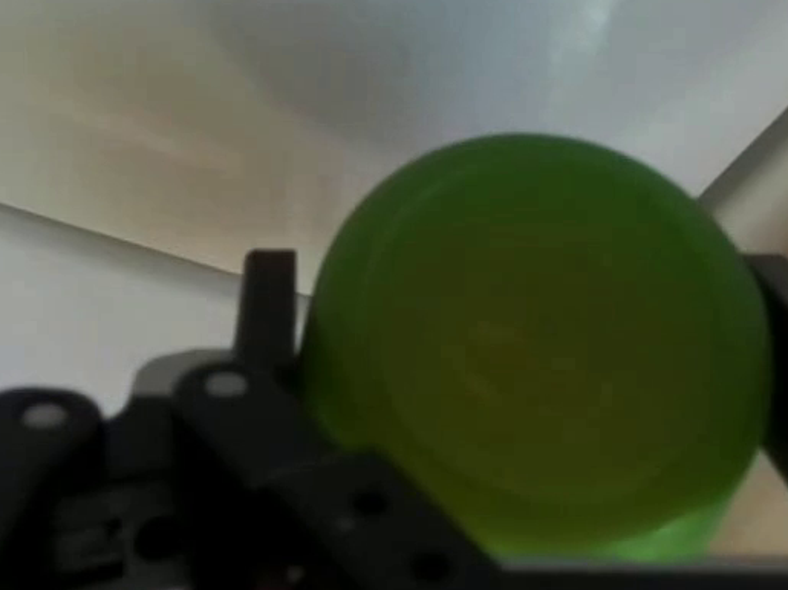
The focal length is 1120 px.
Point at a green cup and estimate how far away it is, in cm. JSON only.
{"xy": [540, 353], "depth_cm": 14.1}
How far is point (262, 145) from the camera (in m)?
0.23
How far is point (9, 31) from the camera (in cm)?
21.4
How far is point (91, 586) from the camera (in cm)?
11.5
